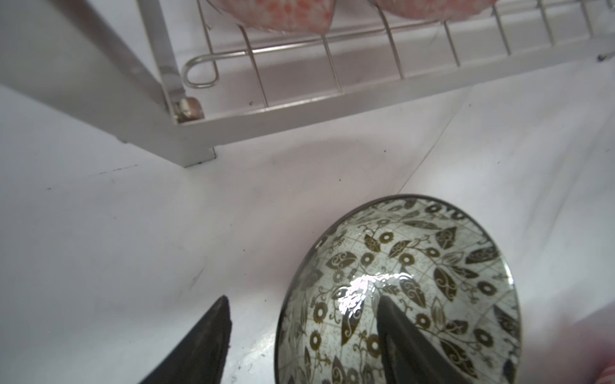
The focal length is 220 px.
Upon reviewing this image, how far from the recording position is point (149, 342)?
123mm

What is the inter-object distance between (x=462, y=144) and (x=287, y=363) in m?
0.184

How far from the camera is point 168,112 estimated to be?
6.9 centimetres

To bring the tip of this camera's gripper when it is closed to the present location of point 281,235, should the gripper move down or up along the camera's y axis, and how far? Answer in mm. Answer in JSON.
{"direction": "up", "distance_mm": 21}

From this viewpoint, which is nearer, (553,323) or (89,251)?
(89,251)

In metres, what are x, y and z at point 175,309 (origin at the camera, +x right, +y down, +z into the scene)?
(-0.076, 0.068, 0.127)

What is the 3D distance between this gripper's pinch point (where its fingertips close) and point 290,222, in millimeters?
56

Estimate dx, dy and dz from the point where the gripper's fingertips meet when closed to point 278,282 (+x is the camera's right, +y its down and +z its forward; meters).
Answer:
(-0.016, 0.007, 0.045)

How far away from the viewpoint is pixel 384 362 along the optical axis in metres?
0.088

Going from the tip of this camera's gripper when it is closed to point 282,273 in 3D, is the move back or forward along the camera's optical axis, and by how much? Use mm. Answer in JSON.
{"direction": "forward", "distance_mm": 46}

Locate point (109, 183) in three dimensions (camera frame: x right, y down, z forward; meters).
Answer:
(-0.111, -0.001, 0.123)

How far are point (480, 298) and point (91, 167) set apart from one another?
22.8 centimetres

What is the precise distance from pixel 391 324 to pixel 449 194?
12.4 centimetres

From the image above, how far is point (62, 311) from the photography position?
0.116 m

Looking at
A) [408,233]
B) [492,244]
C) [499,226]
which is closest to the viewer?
[492,244]

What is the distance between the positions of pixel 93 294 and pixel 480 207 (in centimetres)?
26.5

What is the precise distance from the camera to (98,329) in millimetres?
119

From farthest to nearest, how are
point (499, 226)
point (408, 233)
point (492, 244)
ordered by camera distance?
point (499, 226) → point (408, 233) → point (492, 244)

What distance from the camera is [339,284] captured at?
136mm

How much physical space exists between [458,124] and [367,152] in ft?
0.270

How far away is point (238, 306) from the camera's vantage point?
134 millimetres

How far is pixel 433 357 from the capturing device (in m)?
0.062

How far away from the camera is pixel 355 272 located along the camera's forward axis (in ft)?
0.459

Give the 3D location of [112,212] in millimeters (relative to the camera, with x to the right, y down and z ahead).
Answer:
(-110, 14, 123)

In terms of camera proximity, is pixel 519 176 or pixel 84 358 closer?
pixel 84 358

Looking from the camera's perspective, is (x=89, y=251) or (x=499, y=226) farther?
(x=499, y=226)

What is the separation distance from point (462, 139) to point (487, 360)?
0.136 metres
